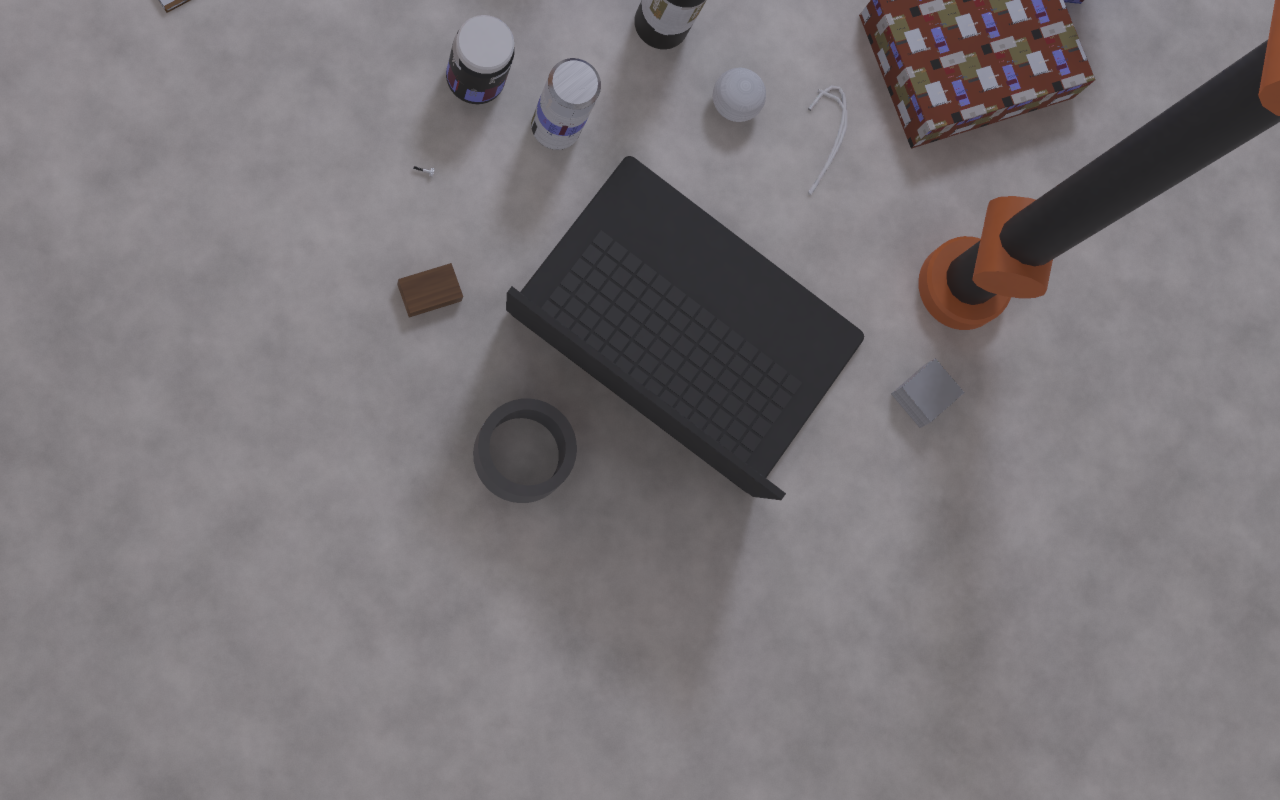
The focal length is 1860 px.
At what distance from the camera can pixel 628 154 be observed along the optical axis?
1968 millimetres

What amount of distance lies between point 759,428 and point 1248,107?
67.4cm

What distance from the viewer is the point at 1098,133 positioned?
2.077 metres

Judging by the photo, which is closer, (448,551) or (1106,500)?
(448,551)

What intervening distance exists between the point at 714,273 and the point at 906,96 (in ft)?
0.947

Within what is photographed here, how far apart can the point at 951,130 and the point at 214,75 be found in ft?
2.558

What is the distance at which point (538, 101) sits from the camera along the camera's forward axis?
1902 millimetres

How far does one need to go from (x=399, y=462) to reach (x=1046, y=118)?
81.4 cm

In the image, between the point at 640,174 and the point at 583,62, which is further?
the point at 640,174

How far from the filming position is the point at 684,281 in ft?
6.366

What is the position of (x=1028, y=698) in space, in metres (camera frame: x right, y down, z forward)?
(0.405, 0.311, 1.938)

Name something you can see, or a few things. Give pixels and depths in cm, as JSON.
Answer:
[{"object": "laptop", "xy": [687, 325], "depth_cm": 193.2}]

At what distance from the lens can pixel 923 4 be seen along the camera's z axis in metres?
1.998

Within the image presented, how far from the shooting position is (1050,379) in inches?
79.16

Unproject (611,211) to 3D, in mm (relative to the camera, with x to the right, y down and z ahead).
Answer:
(-30, -196, 1940)

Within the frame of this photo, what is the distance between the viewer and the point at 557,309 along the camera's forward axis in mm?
1908

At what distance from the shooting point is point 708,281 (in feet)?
6.382
